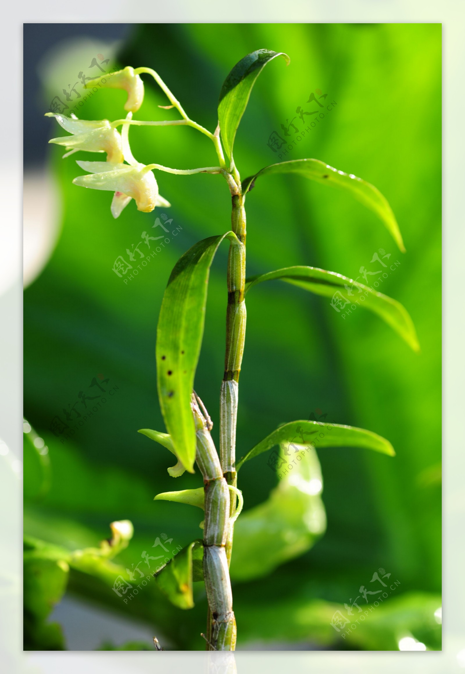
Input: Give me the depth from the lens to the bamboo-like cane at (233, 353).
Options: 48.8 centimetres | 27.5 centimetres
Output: 27.5 centimetres
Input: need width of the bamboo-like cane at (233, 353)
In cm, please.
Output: 0.6 centimetres
